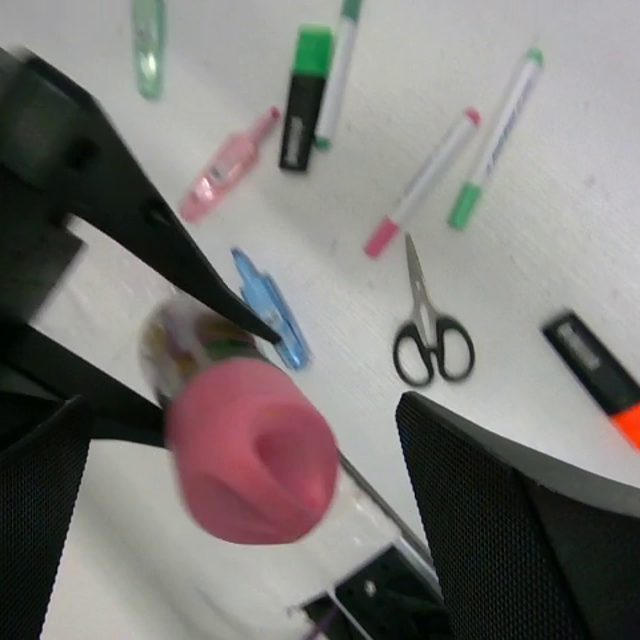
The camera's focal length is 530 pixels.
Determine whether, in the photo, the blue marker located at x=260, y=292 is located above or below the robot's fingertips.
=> In the photo, the blue marker located at x=260, y=292 is above the robot's fingertips.
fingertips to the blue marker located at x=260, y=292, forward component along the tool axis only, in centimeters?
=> In the gripper's forward direction, the gap from the tips to the blue marker located at x=260, y=292 measures 21.8 cm.
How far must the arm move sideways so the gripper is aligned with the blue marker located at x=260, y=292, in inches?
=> Taken left-right from the claw, the blue marker located at x=260, y=292 is located 0.4 in to the right.
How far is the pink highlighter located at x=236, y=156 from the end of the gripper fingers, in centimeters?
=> The gap from the gripper tips to the pink highlighter located at x=236, y=156 is around 32.0 cm.
